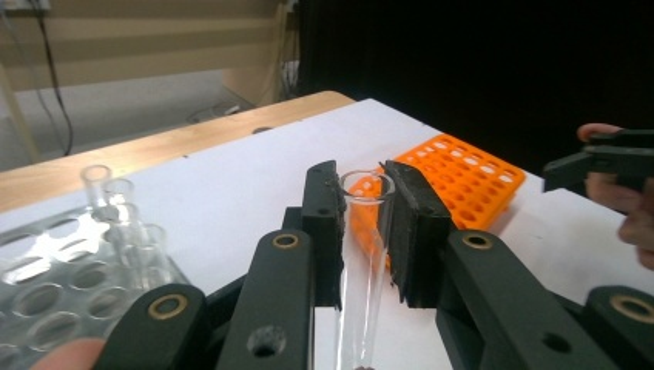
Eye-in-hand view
Quick one: depth of the spot at 209,79? I need it in inches. A rough figure will do. Answer: Roughly 92in.
How much is the distance from the spot at 209,79 to the spot at 262,113? I need it in inches. A rough figure will do. Answer: I'd say 78in.
Between the spot at 93,130 and the spot at 346,125, which is at greater depth? Answer: The spot at 93,130 is the more distant one.
